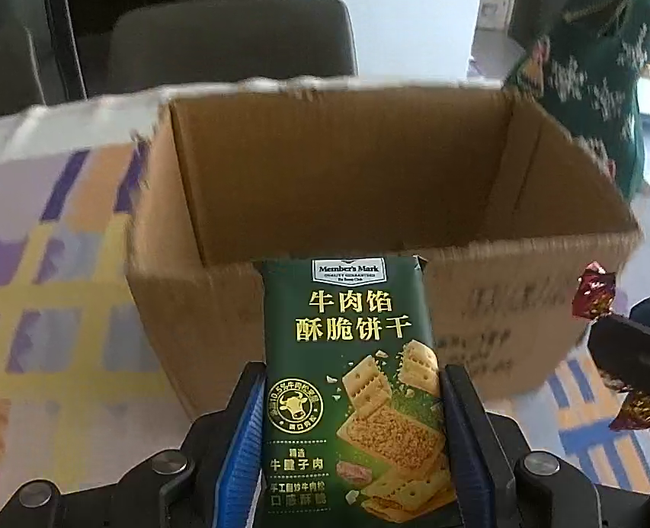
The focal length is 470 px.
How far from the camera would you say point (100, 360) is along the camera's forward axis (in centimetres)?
30.8

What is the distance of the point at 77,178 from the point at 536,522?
1.729 ft

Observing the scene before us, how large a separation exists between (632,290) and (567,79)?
19.7 centimetres

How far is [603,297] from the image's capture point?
0.462 ft

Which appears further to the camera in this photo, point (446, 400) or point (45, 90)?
point (45, 90)

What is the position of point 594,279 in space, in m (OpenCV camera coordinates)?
(0.092, 0.006, 0.142)

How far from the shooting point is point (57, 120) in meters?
0.571

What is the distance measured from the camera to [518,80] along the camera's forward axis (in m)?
0.390

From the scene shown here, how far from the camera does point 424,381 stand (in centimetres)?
11.3

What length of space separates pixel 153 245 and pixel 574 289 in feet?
0.645

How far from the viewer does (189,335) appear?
0.186 metres

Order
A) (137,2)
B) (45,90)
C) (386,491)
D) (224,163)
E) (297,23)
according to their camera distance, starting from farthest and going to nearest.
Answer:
(137,2) > (45,90) > (297,23) > (224,163) > (386,491)

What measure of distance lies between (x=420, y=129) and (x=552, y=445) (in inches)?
8.93

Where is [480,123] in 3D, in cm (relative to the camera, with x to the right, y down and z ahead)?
(10.4, -9.6, 29.5)

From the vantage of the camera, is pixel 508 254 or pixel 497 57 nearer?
pixel 508 254

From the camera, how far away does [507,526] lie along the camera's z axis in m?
0.066

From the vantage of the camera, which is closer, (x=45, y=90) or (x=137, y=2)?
(x=45, y=90)

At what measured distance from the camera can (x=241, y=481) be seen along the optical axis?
87mm

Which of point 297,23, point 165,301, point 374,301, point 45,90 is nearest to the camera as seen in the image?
point 374,301

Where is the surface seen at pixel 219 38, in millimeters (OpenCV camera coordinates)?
(-159, -329, 619)

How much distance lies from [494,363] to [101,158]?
1.534 feet

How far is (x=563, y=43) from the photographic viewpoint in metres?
0.330

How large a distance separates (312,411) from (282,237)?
24.6 cm
